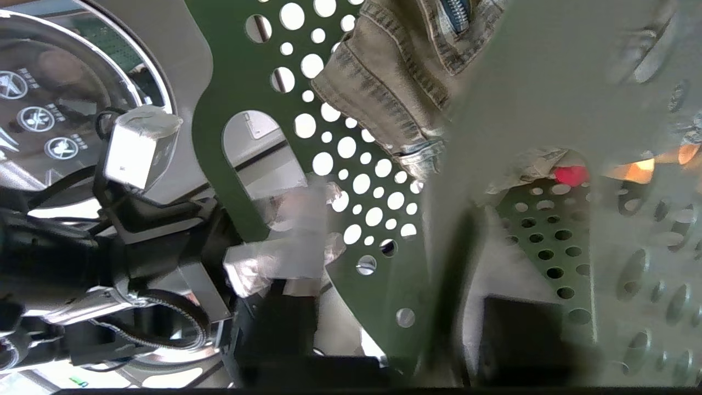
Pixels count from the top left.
What is the depth value of the point at (221,174), in metres? Roughly is fine.
0.24 metres

Estimate the real-world distance between the point at (32,253) and the point at (27,285). Answer in metres. Roughly is fine.
0.02 metres

Can you tell how far the point at (27,285) is from the camera, in metres? Roughly is fine.
0.20 metres

